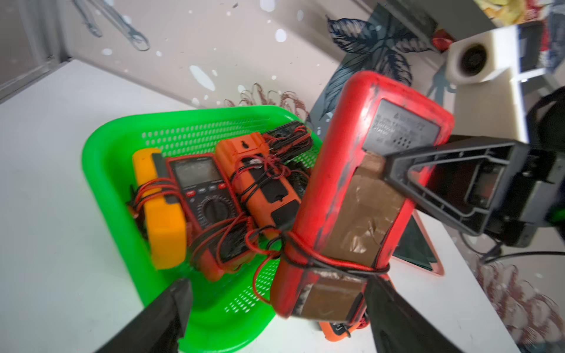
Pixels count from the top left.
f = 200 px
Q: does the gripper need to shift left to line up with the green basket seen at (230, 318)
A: Yes
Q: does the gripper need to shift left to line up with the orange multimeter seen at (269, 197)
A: Yes
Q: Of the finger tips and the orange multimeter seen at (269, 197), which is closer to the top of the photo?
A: The orange multimeter seen at (269, 197) is closer to the top edge than the finger tips.
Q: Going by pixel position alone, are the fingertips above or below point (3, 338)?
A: In the frame, the fingertips are above point (3, 338).
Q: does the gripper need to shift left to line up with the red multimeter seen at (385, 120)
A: No
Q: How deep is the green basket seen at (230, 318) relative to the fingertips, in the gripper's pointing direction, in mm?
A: 50 mm more.
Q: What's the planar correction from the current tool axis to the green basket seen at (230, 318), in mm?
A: The alignment correction needed for the green basket seen at (230, 318) in gripper coordinates is 47 mm to the left and 117 mm down.
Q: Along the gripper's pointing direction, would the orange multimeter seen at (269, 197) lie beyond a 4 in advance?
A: Yes
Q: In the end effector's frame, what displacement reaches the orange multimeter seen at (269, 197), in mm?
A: It's 13 mm to the left, 73 mm down and 179 mm forward.
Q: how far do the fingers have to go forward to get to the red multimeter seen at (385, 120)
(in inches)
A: That'd be 2.7 in.
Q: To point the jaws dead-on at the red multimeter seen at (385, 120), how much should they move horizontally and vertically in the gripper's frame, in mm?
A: Aligning the claw with the red multimeter seen at (385, 120) in the gripper frame takes 70 mm to the right and 58 mm up.
